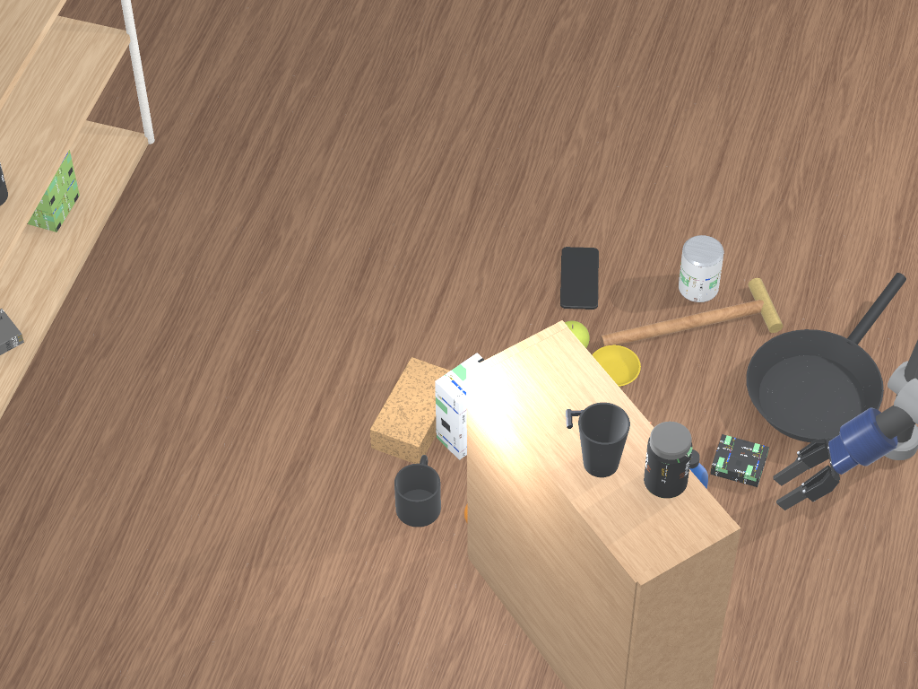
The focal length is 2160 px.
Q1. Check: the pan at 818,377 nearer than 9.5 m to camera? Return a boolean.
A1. true

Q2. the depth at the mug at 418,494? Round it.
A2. 3.7 m

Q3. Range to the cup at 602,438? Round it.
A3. 3.1 m

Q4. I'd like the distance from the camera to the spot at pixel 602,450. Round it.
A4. 3.0 m

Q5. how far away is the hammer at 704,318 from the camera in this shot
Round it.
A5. 3.9 m

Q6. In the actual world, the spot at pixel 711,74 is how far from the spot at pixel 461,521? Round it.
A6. 1.2 m

